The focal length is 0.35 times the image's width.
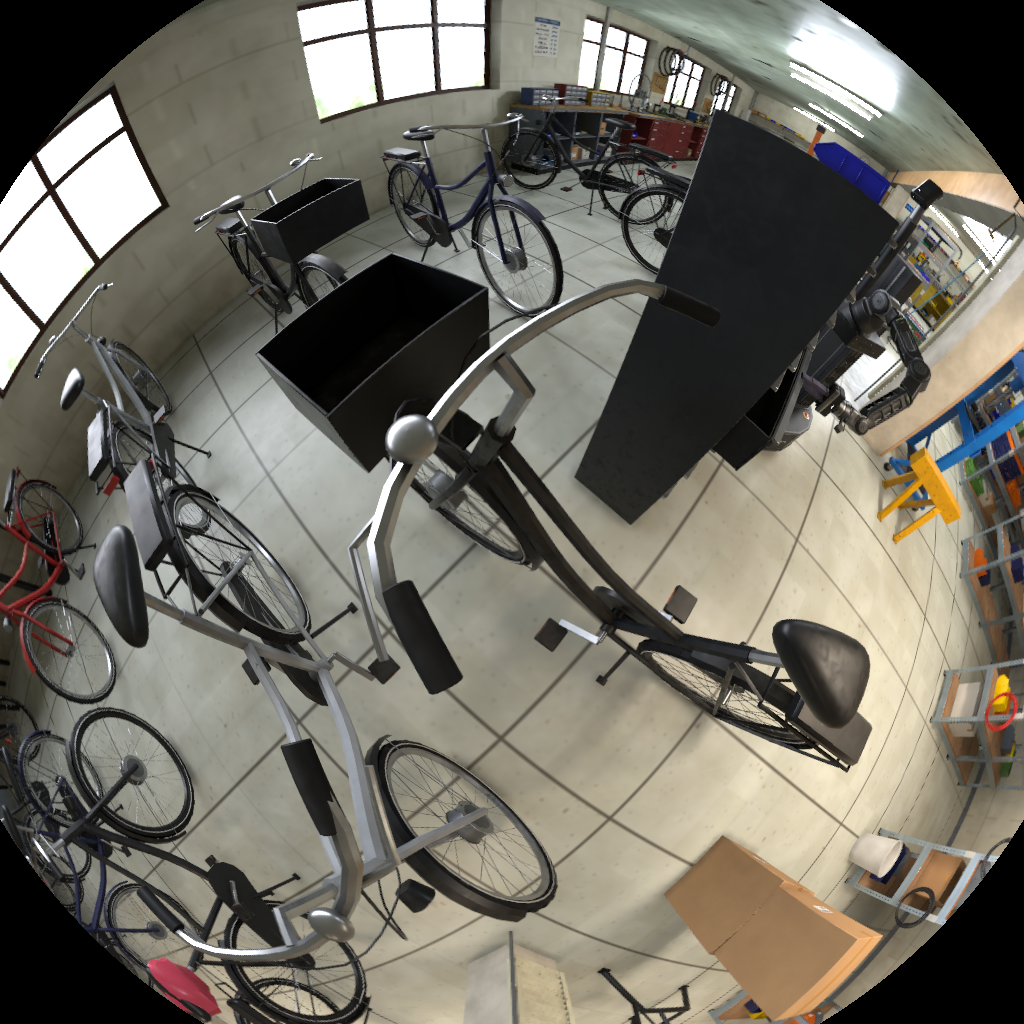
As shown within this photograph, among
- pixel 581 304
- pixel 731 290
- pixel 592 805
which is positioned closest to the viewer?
pixel 581 304

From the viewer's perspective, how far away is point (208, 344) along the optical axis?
185.4 cm

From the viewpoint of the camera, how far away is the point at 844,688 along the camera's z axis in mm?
334

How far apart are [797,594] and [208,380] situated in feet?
12.317

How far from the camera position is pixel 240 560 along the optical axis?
2.972 ft

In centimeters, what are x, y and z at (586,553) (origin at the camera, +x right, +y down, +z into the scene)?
(14.5, 8.1, 68.8)

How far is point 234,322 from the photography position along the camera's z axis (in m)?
1.921

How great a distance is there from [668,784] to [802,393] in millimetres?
1972

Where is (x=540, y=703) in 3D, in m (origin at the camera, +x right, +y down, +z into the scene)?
(0.107, 0.722, 1.224)

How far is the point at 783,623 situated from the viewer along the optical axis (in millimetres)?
399

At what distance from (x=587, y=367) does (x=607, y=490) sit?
2.470 feet

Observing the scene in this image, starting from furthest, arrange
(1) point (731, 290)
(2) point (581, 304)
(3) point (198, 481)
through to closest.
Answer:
(3) point (198, 481) → (1) point (731, 290) → (2) point (581, 304)

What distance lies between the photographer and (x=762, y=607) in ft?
4.435

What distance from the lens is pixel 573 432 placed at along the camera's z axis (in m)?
1.609

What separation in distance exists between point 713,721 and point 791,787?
2.468ft

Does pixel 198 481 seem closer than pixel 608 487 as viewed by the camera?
No

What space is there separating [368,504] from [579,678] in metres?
1.120

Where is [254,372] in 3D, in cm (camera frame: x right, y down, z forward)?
(-160.9, -87.2, 173.0)

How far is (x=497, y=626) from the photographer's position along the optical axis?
4.328ft

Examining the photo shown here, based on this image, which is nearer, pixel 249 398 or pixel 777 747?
pixel 777 747

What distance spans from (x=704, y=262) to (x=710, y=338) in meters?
0.167

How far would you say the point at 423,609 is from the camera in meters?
0.277

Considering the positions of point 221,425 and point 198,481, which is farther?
point 221,425
